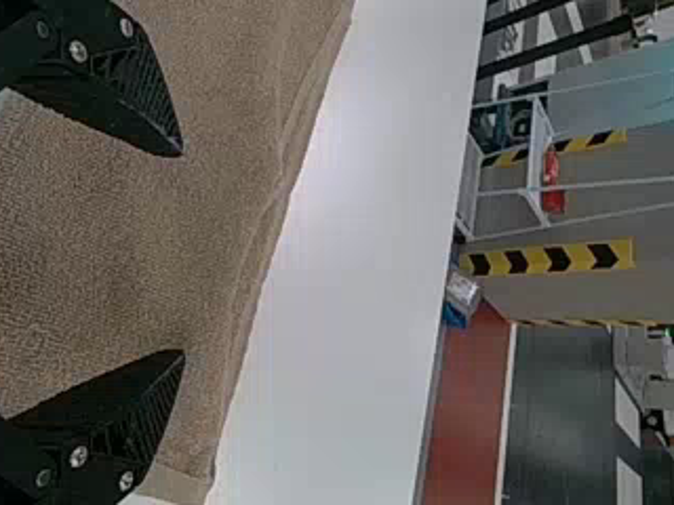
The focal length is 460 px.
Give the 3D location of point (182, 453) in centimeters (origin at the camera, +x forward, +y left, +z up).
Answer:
(24.0, 8.0, -10.5)

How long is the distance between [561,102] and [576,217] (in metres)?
0.713

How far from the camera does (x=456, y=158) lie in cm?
57.0

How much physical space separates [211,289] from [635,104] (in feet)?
8.258

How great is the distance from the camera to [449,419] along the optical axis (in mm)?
2224

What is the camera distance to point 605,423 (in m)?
4.961

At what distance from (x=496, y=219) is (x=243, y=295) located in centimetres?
221.7

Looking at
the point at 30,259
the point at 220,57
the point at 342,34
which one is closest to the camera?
the point at 30,259

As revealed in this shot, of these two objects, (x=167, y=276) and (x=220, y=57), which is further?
(x=220, y=57)

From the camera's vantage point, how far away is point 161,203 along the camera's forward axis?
247 millimetres

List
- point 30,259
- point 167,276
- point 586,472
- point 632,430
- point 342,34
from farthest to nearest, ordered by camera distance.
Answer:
point 632,430
point 586,472
point 342,34
point 167,276
point 30,259

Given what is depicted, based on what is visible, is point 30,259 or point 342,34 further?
point 342,34

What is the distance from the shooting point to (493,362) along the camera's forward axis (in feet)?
8.854

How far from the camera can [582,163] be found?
7.161 feet

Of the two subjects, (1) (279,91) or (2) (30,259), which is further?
(1) (279,91)

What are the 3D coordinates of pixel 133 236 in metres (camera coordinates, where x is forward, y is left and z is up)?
(0.233, 0.102, 0.008)

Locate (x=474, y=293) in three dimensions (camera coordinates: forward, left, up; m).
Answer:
(2.139, -0.654, -0.194)

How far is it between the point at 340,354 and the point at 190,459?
0.153 meters

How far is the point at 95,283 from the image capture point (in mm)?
218

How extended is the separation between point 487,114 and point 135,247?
2.734 metres

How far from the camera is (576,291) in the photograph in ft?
7.312

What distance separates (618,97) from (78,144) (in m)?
2.575

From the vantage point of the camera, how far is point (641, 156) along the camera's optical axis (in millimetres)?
2015
